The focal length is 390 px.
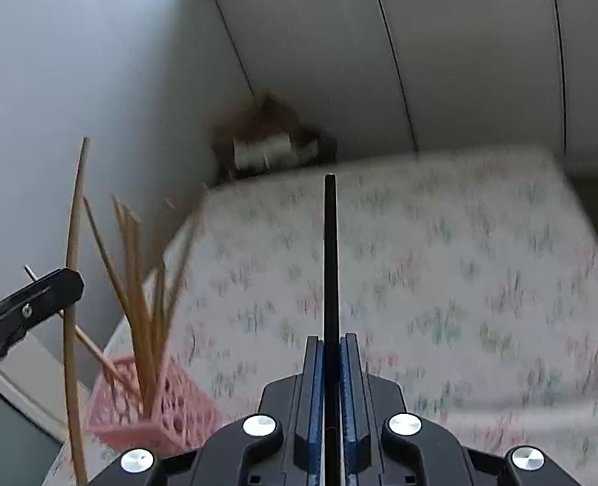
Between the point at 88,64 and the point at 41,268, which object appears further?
the point at 88,64

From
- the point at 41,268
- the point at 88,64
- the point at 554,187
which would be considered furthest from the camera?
the point at 88,64

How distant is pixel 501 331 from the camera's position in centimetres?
30.7

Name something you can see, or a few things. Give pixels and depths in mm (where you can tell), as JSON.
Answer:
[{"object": "floral table", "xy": [497, 279], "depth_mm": 351}, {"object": "black chopstick", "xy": [330, 266]}, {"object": "pink basket", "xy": [172, 412], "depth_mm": 265}]

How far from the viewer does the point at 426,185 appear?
50.3 centimetres

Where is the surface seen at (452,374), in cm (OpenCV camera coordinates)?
(12.6, 10.9, 29.5)

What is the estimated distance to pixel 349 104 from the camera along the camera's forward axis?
37.55 inches

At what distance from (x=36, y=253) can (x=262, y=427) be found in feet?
1.865

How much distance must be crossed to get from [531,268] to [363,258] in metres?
0.187

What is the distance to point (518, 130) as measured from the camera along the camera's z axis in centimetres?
83.3

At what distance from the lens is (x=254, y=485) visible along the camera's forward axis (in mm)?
63

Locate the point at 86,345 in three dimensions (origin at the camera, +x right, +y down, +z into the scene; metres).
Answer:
(-0.184, 0.085, 0.294)

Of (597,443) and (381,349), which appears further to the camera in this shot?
(381,349)

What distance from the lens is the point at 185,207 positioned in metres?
0.799

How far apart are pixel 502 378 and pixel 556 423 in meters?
0.062

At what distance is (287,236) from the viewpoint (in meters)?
0.524

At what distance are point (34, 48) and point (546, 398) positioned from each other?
0.781m

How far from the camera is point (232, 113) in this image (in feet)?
3.111
